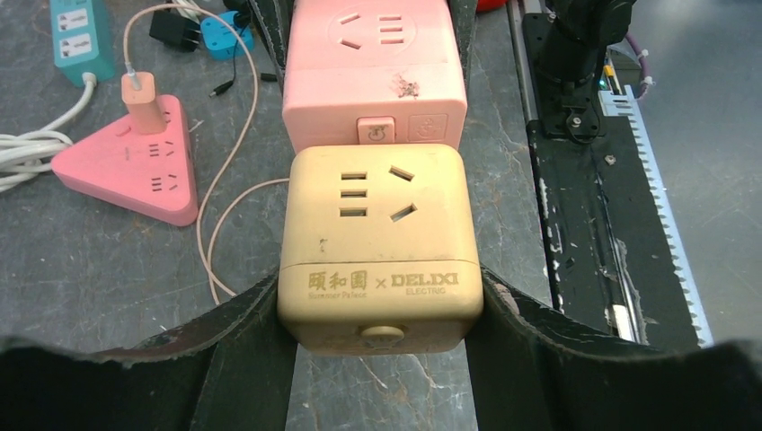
1. Turning the photo upside down by spinning it 180 degrees, on which side would the black plug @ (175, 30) appear, left or right? Format: JSON
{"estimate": "right"}
2. Sorting the black plug and the cream plastic cube socket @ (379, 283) by pixel row counted from the top, largest first, which ends up first in the list: the cream plastic cube socket or the black plug? Format: JSON
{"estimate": "the cream plastic cube socket"}
3. Measuring sideways from the black plug, which edge of the frame, right or left, could a ruler reach only in the longest distance? Format: JSON
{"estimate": "right"}
4. If the picture loses rows of pixels from its top, does the cream plastic cube socket outlast the black plug? Format: JSON
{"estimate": "yes"}
5. If both were identical tools, which would look smaller to this wrist camera, the cream plastic cube socket or the black plug? Format: JSON
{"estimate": "the black plug"}
